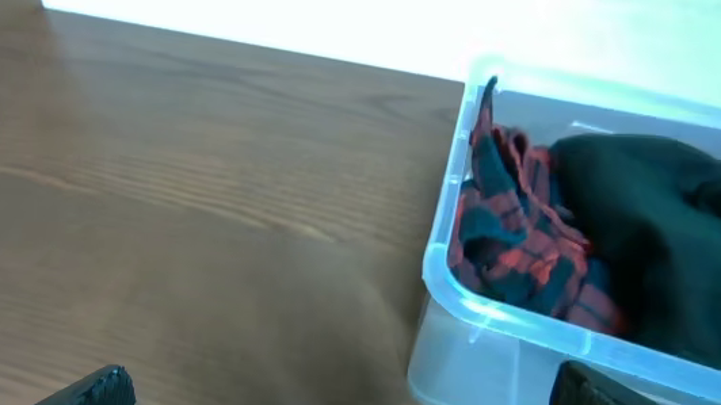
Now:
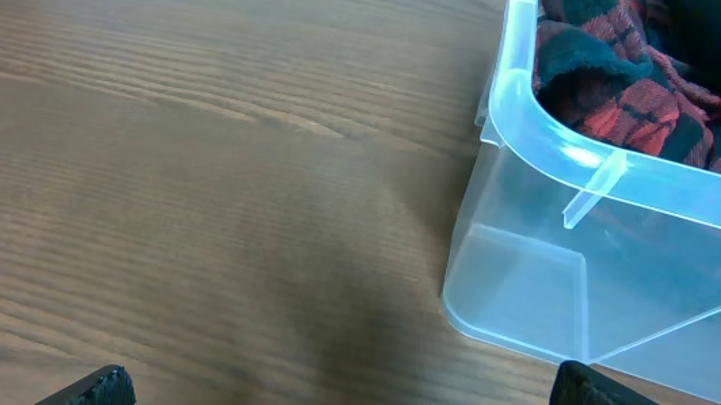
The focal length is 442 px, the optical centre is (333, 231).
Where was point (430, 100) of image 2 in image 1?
[405, 208]
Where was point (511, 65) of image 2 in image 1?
[435, 239]
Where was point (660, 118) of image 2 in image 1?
[546, 258]
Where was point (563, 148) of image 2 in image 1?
[460, 300]
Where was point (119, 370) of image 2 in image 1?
on the gripper
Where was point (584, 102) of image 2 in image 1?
[493, 249]
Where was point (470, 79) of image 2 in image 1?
[438, 189]
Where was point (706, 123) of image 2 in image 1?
[581, 257]
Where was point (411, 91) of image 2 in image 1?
[390, 200]
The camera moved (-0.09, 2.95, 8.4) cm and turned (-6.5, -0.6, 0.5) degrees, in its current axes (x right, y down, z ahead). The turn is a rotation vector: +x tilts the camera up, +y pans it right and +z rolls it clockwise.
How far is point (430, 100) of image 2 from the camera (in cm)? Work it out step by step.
Match in image 1: (405, 208)
Lens distortion: small
Corrected for the turn = (405, 208) rotated by (6.5, 0.6, -0.5) degrees = (410, 156)
Parallax in y = 156 - 100 = 56 px
Pixels from centre = 156 - 231 = -75 px
Depth = (focal length * move down - pixels from centre * move ahead) / parallax = (442 * 2.95 - (-75) * 8.4) / 56 = (1303.9 - (-630)) / 56 = 1933.9 / 56 = 34.5 cm
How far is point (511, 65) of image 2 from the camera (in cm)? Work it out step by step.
Match in image 1: (435, 239)
Lens distortion: small
Corrected for the turn = (435, 239) rotated by (6.5, 0.6, -0.5) degrees = (440, 188)
Parallax in y = 188 - 65 = 123 px
Pixels from centre = 188 - 231 = -43 px
Depth = (focal length * move down - pixels from centre * move ahead) / parallax = (442 * 2.95 - (-43) * 8.4) / 123 = (1303.9 - (-361.2)) / 123 = 1665.1 / 123 = 13.5 cm
